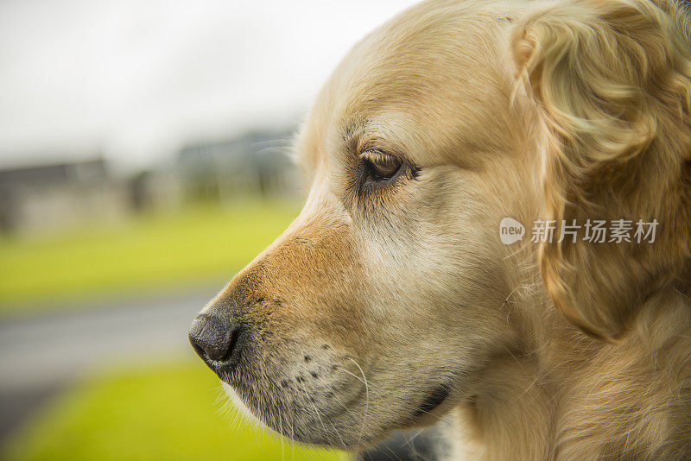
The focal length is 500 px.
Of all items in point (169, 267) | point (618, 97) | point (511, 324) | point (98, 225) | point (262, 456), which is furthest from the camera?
point (98, 225)

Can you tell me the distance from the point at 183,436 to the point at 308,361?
427 cm

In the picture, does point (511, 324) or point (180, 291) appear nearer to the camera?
point (511, 324)

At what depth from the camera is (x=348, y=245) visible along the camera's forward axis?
1511mm

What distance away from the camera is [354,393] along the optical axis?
1.41m

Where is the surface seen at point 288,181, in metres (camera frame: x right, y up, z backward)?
(-0.27, 0.24, -2.39)

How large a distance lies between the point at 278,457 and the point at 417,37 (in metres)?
3.96

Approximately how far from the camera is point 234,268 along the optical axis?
14680 mm

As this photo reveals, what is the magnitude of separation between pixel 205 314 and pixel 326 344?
37 centimetres

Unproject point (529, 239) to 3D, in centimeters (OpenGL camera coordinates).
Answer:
(49, -2, -132)

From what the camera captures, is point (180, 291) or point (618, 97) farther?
point (180, 291)

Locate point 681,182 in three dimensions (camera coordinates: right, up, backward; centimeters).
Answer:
(76, 11, -112)

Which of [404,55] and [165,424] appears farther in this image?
[165,424]

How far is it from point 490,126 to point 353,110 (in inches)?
15.1

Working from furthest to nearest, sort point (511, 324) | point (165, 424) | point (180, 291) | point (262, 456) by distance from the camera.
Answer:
1. point (180, 291)
2. point (165, 424)
3. point (262, 456)
4. point (511, 324)

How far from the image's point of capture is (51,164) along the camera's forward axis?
3759 centimetres

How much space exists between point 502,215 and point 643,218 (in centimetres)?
33

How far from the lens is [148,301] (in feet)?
40.2

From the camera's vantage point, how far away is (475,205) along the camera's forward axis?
1334 mm

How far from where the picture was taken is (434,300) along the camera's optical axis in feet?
4.49

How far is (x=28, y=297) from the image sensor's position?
14.7 metres

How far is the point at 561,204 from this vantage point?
1.14 m

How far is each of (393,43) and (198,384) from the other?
19.4 ft
